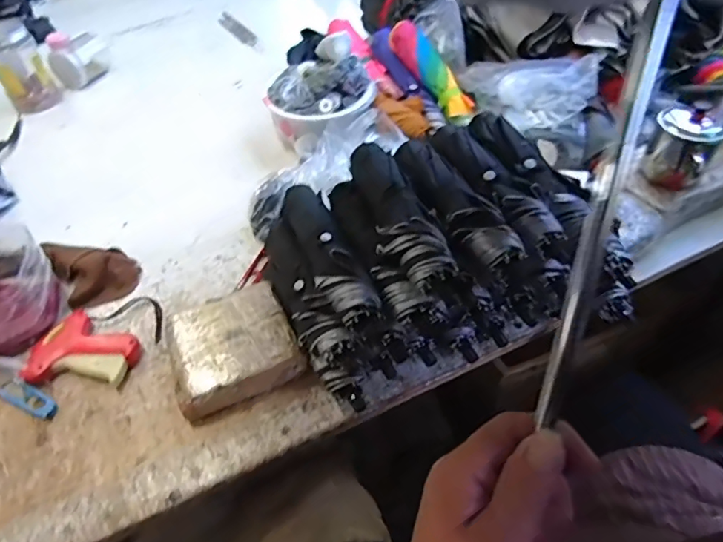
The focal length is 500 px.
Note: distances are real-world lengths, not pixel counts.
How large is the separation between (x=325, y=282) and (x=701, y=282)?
38.32 inches

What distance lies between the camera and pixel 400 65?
0.931 m

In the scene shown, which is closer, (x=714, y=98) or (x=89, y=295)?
(x=89, y=295)

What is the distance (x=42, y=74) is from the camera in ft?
3.354

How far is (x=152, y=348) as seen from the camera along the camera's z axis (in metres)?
0.623

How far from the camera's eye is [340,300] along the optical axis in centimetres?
50.3

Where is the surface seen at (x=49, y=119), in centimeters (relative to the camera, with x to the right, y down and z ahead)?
(-64.9, -31.4, 101.6)

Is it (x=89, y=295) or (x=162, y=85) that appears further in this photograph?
(x=162, y=85)

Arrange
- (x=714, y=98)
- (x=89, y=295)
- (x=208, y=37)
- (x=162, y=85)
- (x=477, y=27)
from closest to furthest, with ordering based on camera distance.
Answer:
(x=89, y=295) < (x=714, y=98) < (x=477, y=27) < (x=162, y=85) < (x=208, y=37)

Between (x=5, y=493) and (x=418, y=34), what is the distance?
34.83 inches

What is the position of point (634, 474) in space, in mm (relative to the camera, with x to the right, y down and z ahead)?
(272, 204, 520)

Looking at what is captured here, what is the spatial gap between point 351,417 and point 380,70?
68.4 centimetres

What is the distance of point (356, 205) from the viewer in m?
0.584

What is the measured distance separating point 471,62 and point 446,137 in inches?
15.17

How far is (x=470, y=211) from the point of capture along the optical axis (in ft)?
1.618

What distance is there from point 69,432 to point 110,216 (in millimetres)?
383

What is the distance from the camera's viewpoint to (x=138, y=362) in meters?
0.610

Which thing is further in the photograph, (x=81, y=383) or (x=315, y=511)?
(x=315, y=511)

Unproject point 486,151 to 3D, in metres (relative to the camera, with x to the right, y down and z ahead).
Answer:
(0.140, -0.135, 0.576)

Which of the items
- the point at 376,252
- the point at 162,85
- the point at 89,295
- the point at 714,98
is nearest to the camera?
the point at 376,252

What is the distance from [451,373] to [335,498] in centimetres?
36.8

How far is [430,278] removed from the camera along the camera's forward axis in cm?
46.3

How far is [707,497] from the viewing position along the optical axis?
50.1 cm
